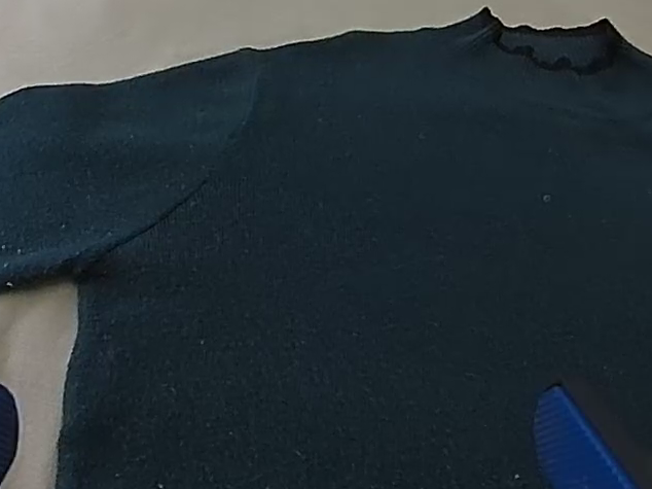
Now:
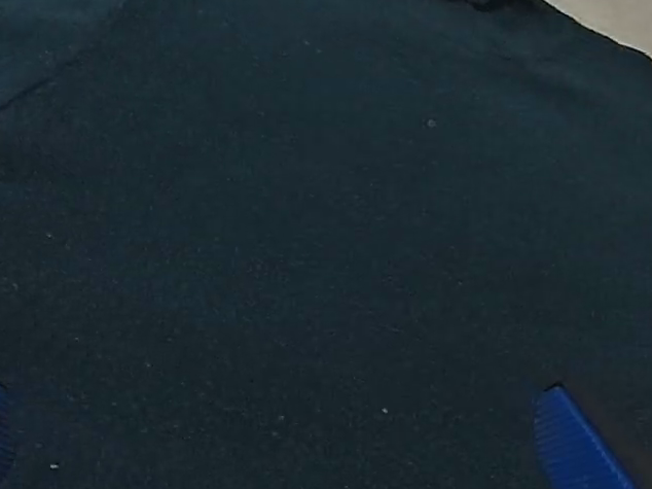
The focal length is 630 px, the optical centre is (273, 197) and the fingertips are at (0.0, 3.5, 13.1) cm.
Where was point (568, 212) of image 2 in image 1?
out of view
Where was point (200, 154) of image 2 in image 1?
[333, 257]
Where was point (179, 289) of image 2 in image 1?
[322, 383]
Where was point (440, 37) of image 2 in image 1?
[548, 110]
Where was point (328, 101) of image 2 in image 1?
[447, 191]
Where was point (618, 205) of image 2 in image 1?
out of view
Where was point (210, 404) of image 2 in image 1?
[355, 483]
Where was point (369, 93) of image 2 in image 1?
[485, 178]
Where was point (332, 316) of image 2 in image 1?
[464, 395]
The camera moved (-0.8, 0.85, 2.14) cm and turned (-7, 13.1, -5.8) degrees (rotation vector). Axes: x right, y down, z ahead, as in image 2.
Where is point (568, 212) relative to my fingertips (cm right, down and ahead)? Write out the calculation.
Match in image 1: out of view, so can't triangulate
Estimated depth ≈ 26.4 cm
Right of the camera ≈ 13.4 cm
Down from the camera ≈ 0.7 cm
From the fingertips = (right, down, depth) − fingertips = (13.4, 0.7, 26.4) − (0.0, 3.5, 13.1) = (13.4, -2.8, 13.3) cm
Between the fingers? no
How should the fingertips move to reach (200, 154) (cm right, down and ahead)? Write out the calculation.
Match in image 1: (333, 257)
Lens distortion: small
Without the rotation = (333, 257) rotated by (7, -13.1, 5.8) degrees = (186, 178)
Parallax in y = 178 − 154 = 24 px
Pixels from centre = 178 − 197 = -19 px
Depth = (focal length × move down − pixels from centre × move ahead) / parallax = (630 × 0.85 − (-19) × 2.14) / 24 = (535.5 − (-40.66)) / 24 = 576.16 / 24 = 24.0 cm
Right of the camera = (x − centre x) × depth / focal length = (200 − 273) × 24.0 / 630 = -2.8 cm
Down from the camera = (y − centre y) × depth / focal length = (154 − 197) × 24.0 / 630 = -1.6 cm
From the fingertips = (right, down, depth) − fingertips = (-2.8, -1.6, 24.0) − (0.0, 3.5, 13.1) = (-2.8, -5.1, 10.9) cm
Between the fingers? no
